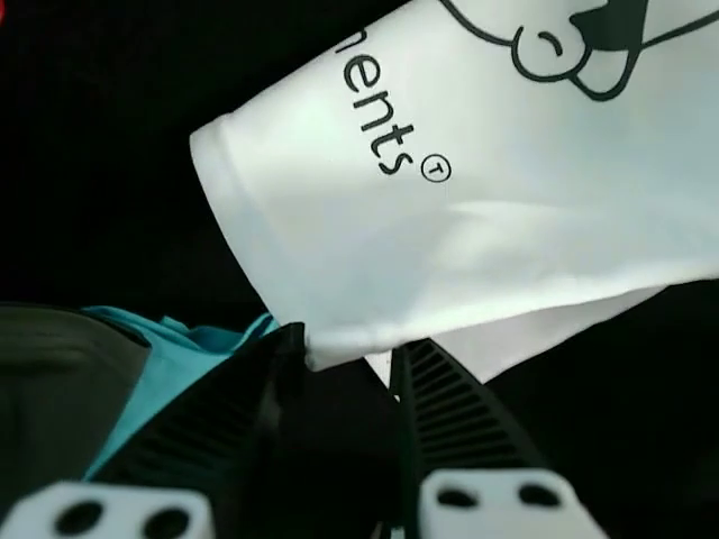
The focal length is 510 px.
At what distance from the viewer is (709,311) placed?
0.20 meters

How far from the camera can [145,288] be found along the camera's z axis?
9.18 inches

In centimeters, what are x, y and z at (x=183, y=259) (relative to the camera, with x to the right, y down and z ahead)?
(-7.3, -0.1, 22.8)

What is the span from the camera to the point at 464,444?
85mm

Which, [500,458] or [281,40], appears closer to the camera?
[500,458]

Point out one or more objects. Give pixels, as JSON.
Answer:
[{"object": "teal shirt", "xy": [167, 348]}, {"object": "white shirt", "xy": [472, 225]}]

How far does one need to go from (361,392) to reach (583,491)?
0.11 metres

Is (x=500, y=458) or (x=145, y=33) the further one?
(x=145, y=33)

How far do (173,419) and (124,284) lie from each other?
16.3cm

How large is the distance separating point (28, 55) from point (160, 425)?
198mm

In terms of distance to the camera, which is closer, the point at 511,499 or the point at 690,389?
the point at 511,499

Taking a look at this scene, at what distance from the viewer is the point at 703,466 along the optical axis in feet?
0.71

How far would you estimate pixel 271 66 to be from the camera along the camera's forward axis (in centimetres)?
20.1

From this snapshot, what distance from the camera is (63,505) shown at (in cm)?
6.7

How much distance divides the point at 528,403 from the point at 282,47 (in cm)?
17.7

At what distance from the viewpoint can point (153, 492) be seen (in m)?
0.07

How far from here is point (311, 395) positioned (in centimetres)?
23.4

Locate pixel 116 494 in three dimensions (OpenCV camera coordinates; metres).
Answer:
(-0.031, 0.031, 0.069)
